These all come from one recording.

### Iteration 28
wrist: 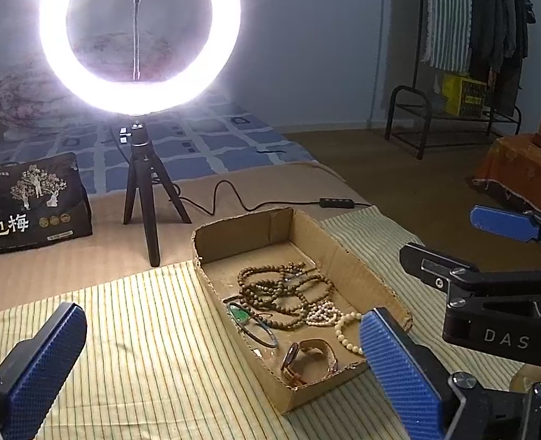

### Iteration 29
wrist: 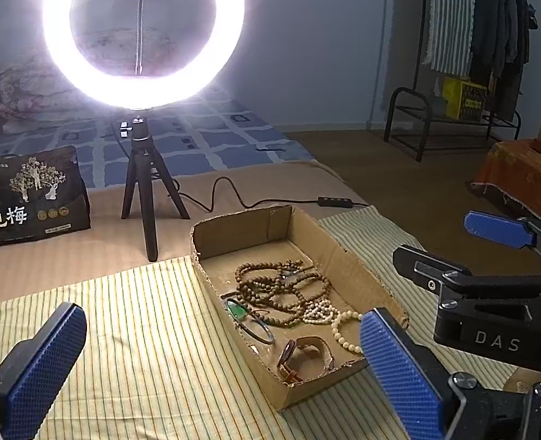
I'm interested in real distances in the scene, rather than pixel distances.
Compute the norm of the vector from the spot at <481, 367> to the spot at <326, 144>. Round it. 167 centimeters
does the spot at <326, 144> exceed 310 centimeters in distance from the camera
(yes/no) No
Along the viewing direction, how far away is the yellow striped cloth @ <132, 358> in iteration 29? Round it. 32 centimeters
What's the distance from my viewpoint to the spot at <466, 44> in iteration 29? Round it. 167 centimeters
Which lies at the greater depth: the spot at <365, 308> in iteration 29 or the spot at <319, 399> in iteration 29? The spot at <365, 308> in iteration 29
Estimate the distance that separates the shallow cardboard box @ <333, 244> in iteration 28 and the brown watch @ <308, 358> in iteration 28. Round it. 16 centimeters
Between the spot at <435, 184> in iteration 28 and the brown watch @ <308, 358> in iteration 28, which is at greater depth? The spot at <435, 184> in iteration 28
